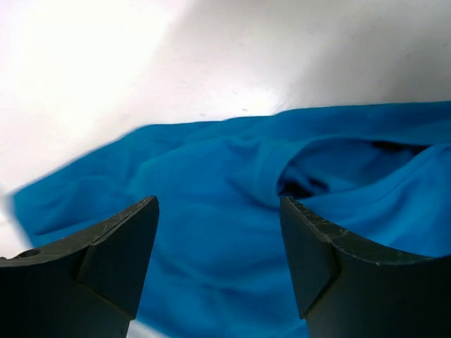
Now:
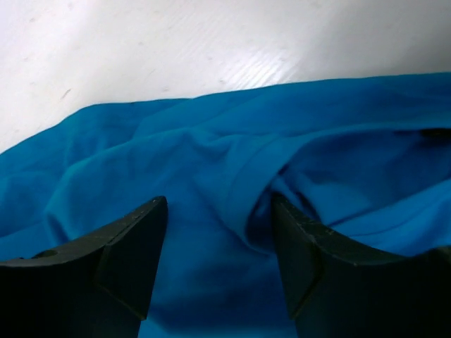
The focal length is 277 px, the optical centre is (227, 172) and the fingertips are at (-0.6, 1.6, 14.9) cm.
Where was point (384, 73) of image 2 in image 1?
[359, 104]
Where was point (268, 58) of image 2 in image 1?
[278, 93]
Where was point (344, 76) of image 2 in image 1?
[332, 104]
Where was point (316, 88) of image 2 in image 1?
[314, 112]
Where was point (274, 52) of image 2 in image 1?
[282, 89]
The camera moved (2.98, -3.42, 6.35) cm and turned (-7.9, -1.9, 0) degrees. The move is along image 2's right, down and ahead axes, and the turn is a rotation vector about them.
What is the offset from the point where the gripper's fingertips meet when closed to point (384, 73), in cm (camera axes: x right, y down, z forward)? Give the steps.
In image 1: (359, 104)
Lens distortion: small
With the camera's turn undone = (359, 104) rotated by (7.9, 1.9, 0) degrees = (377, 60)
Parallax in y = 60 - 73 = -13 px
Pixels from centre = 60 - 172 = -112 px
Depth = (focal length * move down - pixels from centre * move ahead) / parallax = (277 * (-3.42) - (-112) * 6.35) / (-13) = (-947.34 - (-711.2)) / (-13) = -236.14 / (-13) = 18.2 cm
Right of the camera: about 10.5 cm
Down from the camera: about -6.6 cm
From the fingertips = (right, down, depth) - fingertips = (10.5, -6.6, 18.2) - (-0.6, 1.6, 14.9) = (11.1, -8.2, 3.3) cm
Would the fingertips close on that exact spot? no
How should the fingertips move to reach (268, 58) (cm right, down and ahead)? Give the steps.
In image 1: (278, 93)
Lens distortion: small
With the camera's turn undone = (278, 93) rotated by (7.9, 1.9, 0) degrees = (290, 49)
Parallax in x = 290 - 268 = 22 px
Pixels from centre = 290 - 227 = 63 px
Depth = (focal length * move right - pixels from centre * move ahead) / parallax = (277 * 2.98 - 63 * 6.35) / 22 = (825.46 - 400.05) / 22 = 425.41 / 22 = 19.3 cm
Right of the camera: about 2.9 cm
Down from the camera: about -8.1 cm
From the fingertips = (right, down, depth) - fingertips = (2.9, -8.1, 19.3) - (-0.6, 1.6, 14.9) = (3.5, -9.7, 4.4) cm
Would the fingertips close on that exact spot? no
